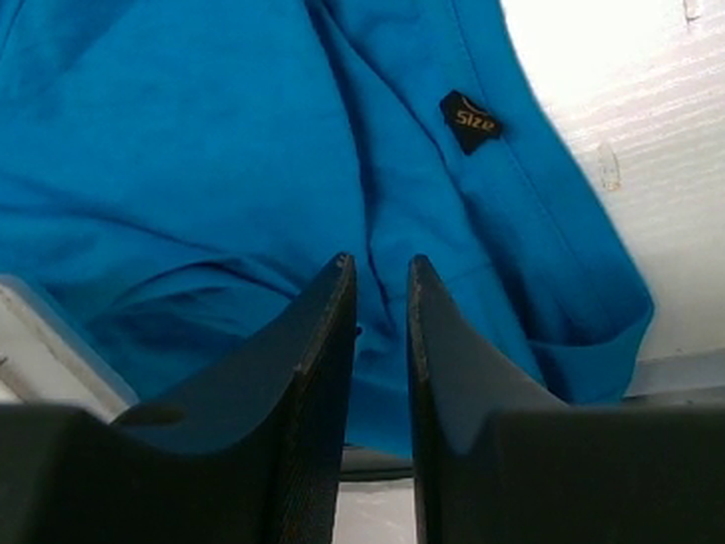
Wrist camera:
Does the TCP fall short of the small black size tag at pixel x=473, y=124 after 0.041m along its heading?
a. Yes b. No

a

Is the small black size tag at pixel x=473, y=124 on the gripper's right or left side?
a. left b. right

b

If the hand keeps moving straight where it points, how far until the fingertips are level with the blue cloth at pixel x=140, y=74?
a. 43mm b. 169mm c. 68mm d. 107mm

d

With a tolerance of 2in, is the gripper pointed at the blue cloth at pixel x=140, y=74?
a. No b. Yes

a

